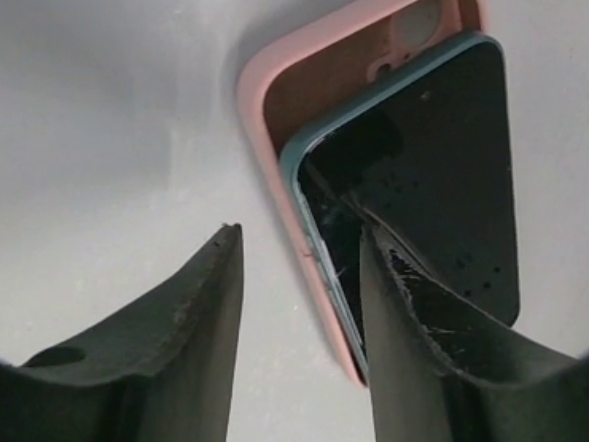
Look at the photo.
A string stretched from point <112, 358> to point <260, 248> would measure 114 millimetres.
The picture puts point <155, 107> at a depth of 147 millimetres.
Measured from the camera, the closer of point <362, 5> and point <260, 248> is point <362, 5>.
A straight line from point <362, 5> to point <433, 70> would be 25 millimetres long.
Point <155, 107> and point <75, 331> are 67 millimetres apart.
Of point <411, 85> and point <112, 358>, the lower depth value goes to point <112, 358>.
